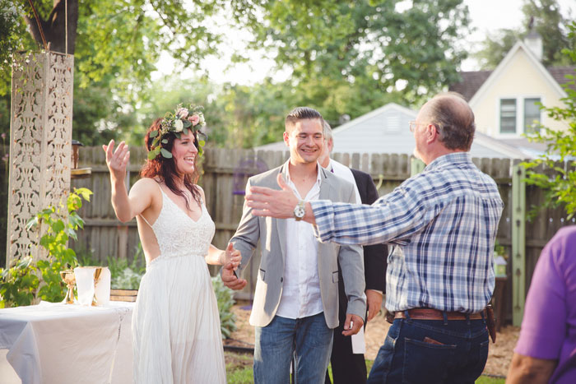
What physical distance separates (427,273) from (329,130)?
7.72ft

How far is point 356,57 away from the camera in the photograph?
26.8 meters

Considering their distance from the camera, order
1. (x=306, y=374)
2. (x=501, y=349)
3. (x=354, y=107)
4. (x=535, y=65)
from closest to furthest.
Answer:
(x=306, y=374), (x=501, y=349), (x=535, y=65), (x=354, y=107)

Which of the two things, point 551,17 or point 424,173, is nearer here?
point 424,173

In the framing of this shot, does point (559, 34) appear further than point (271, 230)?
Yes

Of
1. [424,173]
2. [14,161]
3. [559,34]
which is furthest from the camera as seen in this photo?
[559,34]

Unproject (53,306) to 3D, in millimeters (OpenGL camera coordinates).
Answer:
(-1548, -756, -3932)

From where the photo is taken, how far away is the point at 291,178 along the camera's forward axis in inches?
147

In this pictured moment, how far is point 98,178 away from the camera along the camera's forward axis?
920 centimetres

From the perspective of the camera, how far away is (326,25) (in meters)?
10.9

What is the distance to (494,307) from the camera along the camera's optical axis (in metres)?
7.84

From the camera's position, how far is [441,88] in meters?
27.2

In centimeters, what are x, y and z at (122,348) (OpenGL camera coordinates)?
(-112, -105, -401)

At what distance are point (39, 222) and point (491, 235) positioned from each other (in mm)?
3376

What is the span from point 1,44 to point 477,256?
12.7ft

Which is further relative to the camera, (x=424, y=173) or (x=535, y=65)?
(x=535, y=65)

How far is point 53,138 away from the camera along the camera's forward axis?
15.2 feet

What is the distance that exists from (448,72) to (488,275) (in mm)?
24969

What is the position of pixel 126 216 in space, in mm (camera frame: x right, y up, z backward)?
(-862, -132, -3172)

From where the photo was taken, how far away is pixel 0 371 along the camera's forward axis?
350cm

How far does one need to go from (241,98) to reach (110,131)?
55.6 ft

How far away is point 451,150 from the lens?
2678 mm

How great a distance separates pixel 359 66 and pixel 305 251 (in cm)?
2390
